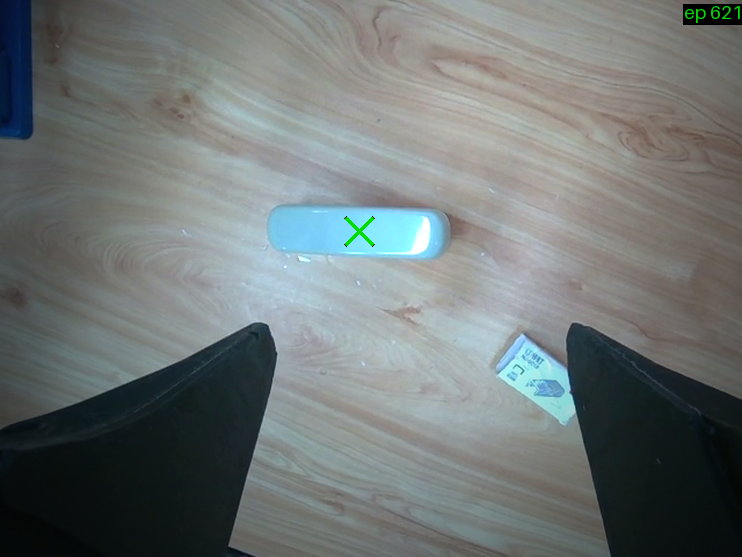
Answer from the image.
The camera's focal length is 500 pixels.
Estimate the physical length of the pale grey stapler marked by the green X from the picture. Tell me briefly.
Estimated 4.1in.
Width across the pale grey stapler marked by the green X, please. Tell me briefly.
The pale grey stapler marked by the green X: about 1.1in.
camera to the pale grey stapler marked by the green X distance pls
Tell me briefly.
Roughly 10.8in.
